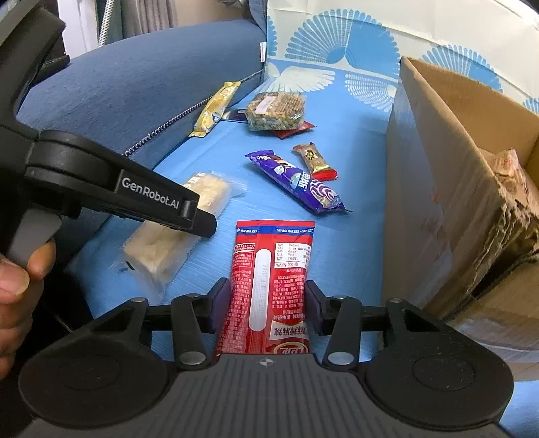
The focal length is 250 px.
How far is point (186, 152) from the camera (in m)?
0.321
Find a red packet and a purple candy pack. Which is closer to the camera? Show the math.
Red packet: pixel (264, 321), depth ≈ 13.2 cm
Purple candy pack: pixel (320, 199), depth ≈ 21.7 cm
Compare the depths: 13.2 < 21.7
Closer to the camera: red packet
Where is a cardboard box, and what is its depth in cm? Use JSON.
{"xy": [461, 245], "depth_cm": 6.7}
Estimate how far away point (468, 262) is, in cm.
6.1
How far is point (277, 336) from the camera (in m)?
0.126
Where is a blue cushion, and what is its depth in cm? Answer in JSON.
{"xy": [115, 93], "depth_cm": 21.1}
